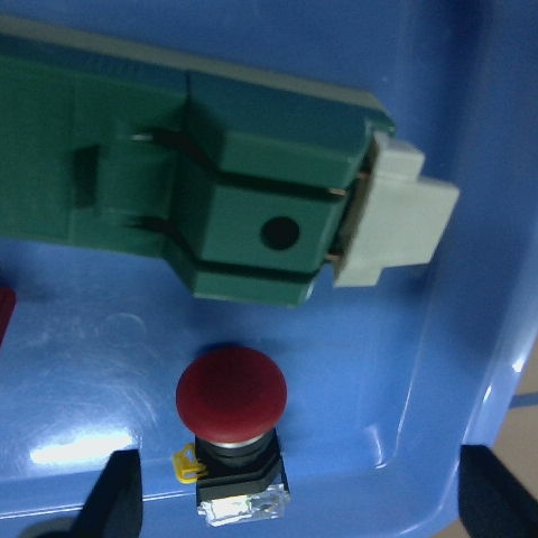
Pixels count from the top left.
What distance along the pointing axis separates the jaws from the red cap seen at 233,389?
1.6 cm
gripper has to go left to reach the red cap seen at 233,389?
yes
